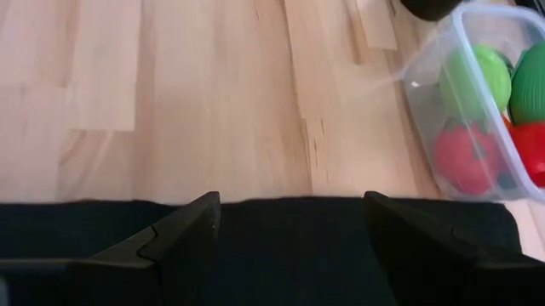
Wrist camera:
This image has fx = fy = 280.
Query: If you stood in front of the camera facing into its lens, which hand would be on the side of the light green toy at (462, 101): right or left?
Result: left
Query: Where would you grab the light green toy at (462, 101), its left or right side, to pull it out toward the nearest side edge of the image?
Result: right
